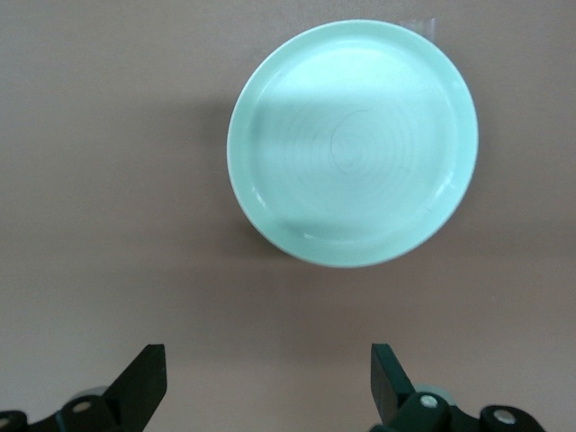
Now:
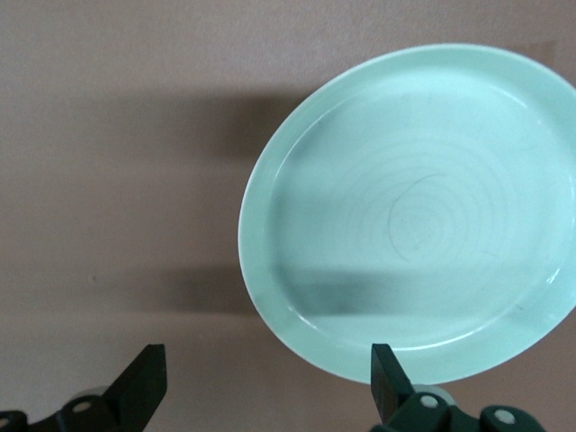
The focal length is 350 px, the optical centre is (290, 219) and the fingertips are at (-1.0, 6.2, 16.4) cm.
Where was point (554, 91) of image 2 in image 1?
[428, 50]
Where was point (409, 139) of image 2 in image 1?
[339, 86]
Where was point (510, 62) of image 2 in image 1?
[397, 31]
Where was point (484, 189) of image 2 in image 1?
[395, 120]
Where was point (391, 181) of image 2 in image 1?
[330, 116]
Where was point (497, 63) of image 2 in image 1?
[390, 32]
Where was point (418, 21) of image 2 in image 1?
[341, 5]
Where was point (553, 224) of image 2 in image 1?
[444, 145]
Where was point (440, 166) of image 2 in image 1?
[363, 104]
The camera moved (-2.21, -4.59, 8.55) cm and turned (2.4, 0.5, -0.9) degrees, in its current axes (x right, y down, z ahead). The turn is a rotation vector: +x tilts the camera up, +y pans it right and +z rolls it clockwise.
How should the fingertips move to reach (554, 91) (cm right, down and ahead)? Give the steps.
Same point in image 1: (428, 50)
Lens distortion: small
With the camera's turn undone = (428, 50) rotated by (-2.4, -0.5, 0.9) degrees = (424, 70)
Shift in x = 424 - 554 = -130 px
Pixels from centre = 424 - 290 = 134 px
Depth = (focal length * move right - pixels from centre * move ahead) / shift = (350 * (-2.21) - 134 * 8.55) / (-130) = (-773.5 - 1145.7) / (-130) = -1919.2 / (-130) = 14.8 cm
Right of the camera ~ 11.3 cm
Down from the camera ~ -5.5 cm
Offset = (right, down, depth) - fingertips = (11.3, -5.5, 14.8) - (-1.0, 6.2, 16.4) = (12.3, -11.7, -1.6) cm
Is that point where the fingertips would close? no
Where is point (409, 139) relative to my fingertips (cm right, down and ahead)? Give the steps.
Same point in image 1: (339, 86)
Lens distortion: small
With the camera's turn undone = (339, 86) rotated by (-2.4, -0.5, 0.9) degrees = (337, 103)
Shift in x = 337 - 409 = -72 px
Pixels from centre = 337 - 290 = 47 px
Depth = (focal length * move right - pixels from centre * move ahead) / shift = (350 * (-2.21) - 47 * 8.55) / (-72) = (-773.5 - 401.85) / (-72) = -1175.35 / (-72) = 16.3 cm
Right of the camera = (x - centre x) * depth / focal length = (409 - 290) * 16.3 / 350 = 5.5 cm
Down from the camera = (y - centre y) * depth / focal length = (139 - 219) * 16.3 / 350 = -3.7 cm
Offset = (right, down, depth) - fingertips = (5.5, -3.7, 16.3) - (-1.0, 6.2, 16.4) = (6.5, -9.9, -0.1) cm
Is that point where the fingertips would close? no
